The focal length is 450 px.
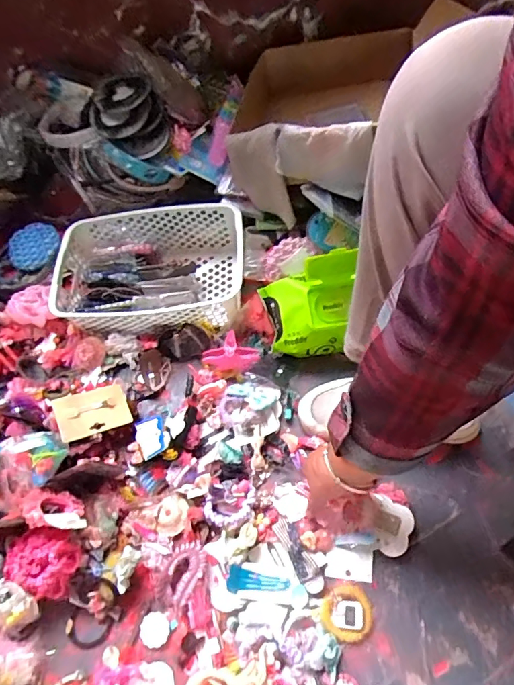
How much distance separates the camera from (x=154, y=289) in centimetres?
72.5

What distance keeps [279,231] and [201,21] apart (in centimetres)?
51.4

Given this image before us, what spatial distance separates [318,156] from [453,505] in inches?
19.82

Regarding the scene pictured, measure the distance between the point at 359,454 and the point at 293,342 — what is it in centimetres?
26.0

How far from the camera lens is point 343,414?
0.414m

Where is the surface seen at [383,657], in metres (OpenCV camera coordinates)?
(0.142, 0.353, 0.506)

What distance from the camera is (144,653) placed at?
1.686ft

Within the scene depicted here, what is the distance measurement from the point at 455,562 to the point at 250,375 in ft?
1.172

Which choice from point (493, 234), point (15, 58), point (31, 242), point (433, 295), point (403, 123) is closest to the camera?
point (493, 234)

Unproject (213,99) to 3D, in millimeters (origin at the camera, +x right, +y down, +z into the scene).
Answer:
(-82, -457, 843)

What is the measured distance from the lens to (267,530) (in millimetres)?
568

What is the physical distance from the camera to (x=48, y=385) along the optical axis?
0.698 m

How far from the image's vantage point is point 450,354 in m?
0.304

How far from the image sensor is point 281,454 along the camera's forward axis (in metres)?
0.621

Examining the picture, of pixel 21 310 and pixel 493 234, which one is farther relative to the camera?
pixel 21 310

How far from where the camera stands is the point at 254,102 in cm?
76.6

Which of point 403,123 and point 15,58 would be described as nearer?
point 403,123

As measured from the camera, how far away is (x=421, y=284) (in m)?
0.299

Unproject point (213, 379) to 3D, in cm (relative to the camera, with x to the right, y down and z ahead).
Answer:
(-6.6, 5.5, 67.8)

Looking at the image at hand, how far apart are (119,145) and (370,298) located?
0.491 m

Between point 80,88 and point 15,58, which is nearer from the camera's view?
point 80,88

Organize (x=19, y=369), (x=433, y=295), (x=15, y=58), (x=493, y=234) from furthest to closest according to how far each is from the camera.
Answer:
(x=15, y=58), (x=19, y=369), (x=433, y=295), (x=493, y=234)

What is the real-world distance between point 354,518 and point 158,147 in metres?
0.640
